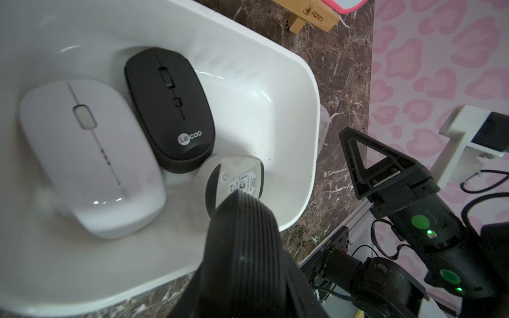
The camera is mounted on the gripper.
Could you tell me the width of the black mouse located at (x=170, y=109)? Roughly 5.7 cm.
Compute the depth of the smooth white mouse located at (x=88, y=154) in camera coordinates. Roughly 11.5 cm.
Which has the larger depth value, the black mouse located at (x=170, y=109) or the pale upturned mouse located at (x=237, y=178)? The pale upturned mouse.
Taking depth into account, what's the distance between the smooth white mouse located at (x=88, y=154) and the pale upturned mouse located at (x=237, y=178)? Roughly 10.9 cm.
